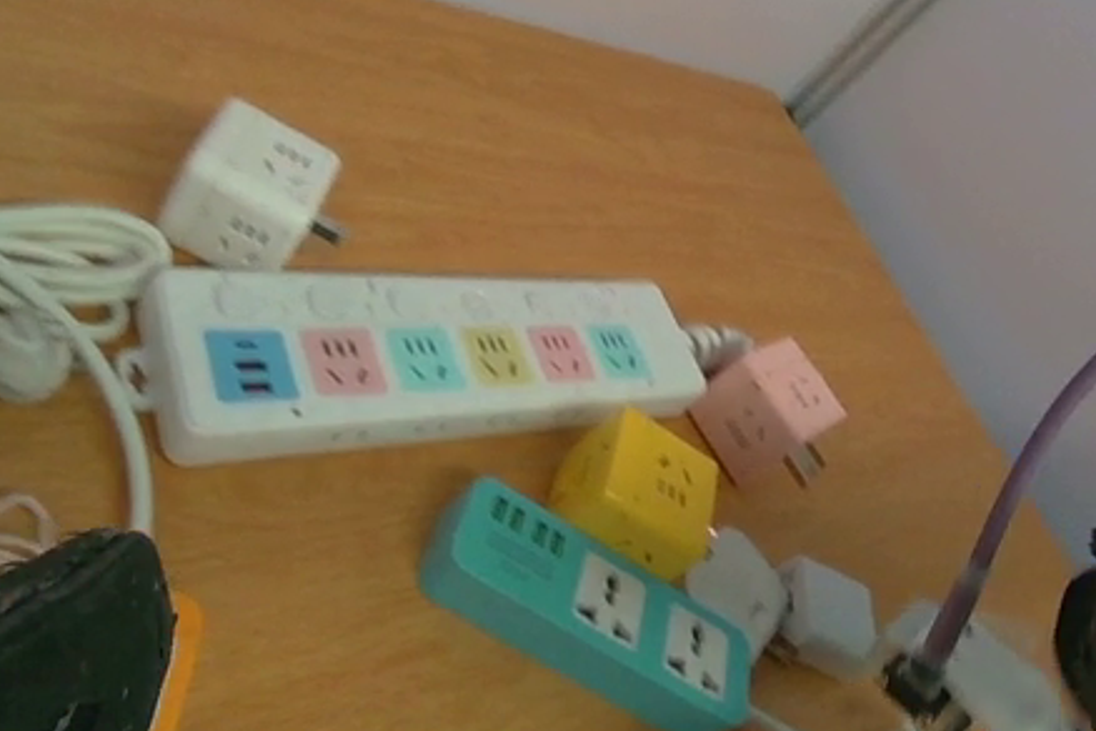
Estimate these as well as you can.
### If a robot told to pick up whichever of the white power strip at pixel (261, 361) or the yellow cube at pixel (634, 484) is on the right grabbed the wrong one, which did it grab?
the white power strip

### Suppose a light puff of air blows the yellow cube at pixel (634, 484) slightly toward the camera's right. Do the yellow cube at pixel (634, 484) and the white power strip at pixel (261, 361) end up further apart or closer together?
further apart

